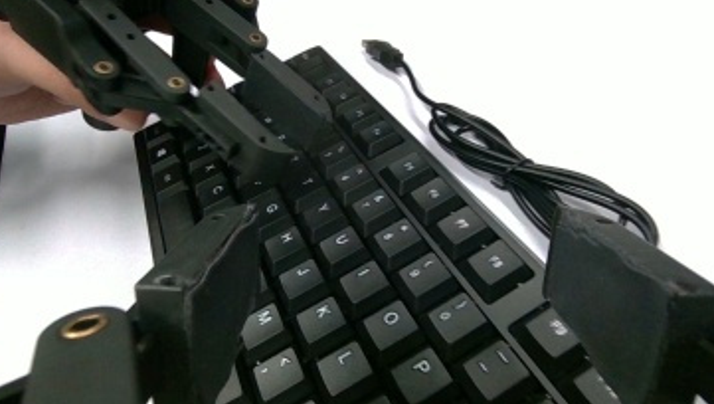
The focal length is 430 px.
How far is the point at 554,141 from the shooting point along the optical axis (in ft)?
0.66

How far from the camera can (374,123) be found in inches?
8.16

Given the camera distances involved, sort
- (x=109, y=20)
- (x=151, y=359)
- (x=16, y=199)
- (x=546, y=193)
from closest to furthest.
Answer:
1. (x=151, y=359)
2. (x=109, y=20)
3. (x=546, y=193)
4. (x=16, y=199)

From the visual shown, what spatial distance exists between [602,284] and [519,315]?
6.0cm

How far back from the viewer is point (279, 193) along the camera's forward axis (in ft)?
0.63

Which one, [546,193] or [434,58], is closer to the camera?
[546,193]

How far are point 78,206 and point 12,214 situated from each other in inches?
1.78

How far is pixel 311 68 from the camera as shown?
10.05 inches

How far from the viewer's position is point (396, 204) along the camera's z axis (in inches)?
6.79

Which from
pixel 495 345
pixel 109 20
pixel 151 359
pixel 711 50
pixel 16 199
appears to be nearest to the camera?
pixel 151 359

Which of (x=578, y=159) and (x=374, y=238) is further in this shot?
(x=578, y=159)

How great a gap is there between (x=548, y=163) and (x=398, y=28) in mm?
162

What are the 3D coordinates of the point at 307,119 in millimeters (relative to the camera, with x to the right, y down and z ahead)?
(-20, -33, 175)

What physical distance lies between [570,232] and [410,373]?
0.07 m

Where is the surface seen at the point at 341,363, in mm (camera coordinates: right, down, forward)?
(-5, 50, 133)

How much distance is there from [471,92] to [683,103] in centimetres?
10.0

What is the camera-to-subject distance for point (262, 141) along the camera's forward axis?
0.510ft

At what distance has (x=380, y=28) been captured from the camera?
30.9 centimetres

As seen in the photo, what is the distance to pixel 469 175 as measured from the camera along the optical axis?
0.20m

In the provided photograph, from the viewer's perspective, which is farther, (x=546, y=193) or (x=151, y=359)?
(x=546, y=193)

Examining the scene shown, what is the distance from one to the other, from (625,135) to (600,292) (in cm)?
15.0

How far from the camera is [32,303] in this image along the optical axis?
203 millimetres

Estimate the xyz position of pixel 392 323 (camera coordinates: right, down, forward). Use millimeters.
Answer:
(11, 39, 138)
